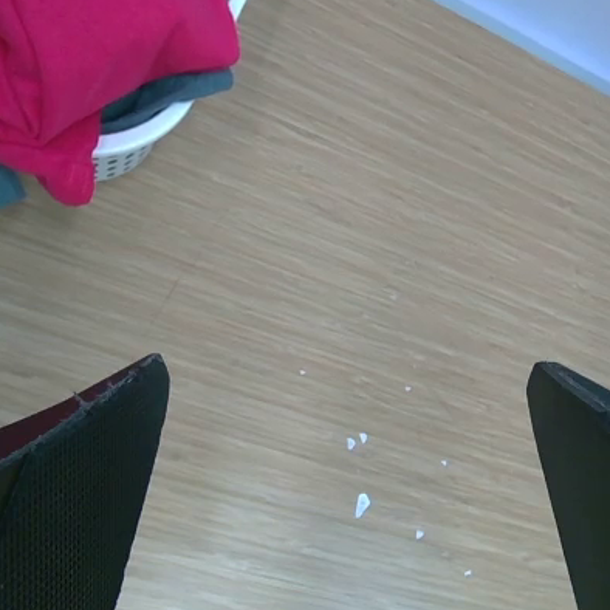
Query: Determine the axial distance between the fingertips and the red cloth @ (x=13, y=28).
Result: 17.3 centimeters.
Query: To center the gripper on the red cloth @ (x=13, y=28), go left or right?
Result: Left.
